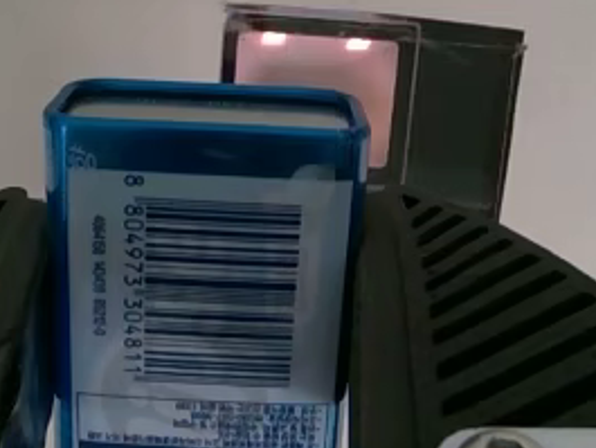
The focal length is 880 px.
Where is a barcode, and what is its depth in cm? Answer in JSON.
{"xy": [221, 260], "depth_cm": 11.1}
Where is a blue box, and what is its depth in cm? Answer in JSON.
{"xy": [205, 203], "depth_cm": 11.0}
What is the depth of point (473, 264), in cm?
10.5
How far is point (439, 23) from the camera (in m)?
0.200
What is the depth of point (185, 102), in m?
0.113
